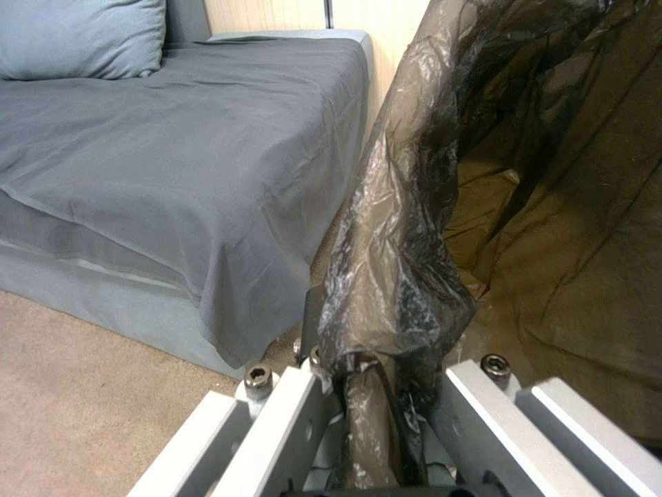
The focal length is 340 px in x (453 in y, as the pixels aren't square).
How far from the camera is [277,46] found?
0.901m

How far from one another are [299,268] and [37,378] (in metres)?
0.562

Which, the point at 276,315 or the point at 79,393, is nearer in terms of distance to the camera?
the point at 276,315

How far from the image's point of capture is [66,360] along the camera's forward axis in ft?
2.216

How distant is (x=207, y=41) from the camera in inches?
40.36

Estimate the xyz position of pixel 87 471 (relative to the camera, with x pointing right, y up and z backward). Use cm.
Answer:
(-37.9, -25.6, -52.7)

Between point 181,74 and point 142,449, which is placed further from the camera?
point 181,74

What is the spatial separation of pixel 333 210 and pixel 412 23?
50.3 centimetres

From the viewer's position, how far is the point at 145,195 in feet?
1.443

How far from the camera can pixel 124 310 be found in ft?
2.044

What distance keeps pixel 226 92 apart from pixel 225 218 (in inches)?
14.35

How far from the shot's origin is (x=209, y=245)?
1.352 feet

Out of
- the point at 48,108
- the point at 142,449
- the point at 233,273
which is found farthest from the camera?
the point at 48,108

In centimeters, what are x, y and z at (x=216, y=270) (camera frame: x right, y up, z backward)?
(-13.6, -1.5, -41.0)

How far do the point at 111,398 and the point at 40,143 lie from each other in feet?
1.202

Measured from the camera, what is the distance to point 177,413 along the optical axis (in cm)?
57.7

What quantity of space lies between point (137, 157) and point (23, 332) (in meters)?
0.487

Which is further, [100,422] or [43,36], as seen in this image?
[43,36]

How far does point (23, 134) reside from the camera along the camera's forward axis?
2.088 ft

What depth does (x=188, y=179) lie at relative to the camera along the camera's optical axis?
460 mm

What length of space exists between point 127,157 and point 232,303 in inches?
10.58

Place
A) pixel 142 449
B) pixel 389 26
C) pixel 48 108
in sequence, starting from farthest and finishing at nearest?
pixel 389 26 → pixel 48 108 → pixel 142 449

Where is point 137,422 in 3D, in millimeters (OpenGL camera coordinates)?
(-327, -216, -573)
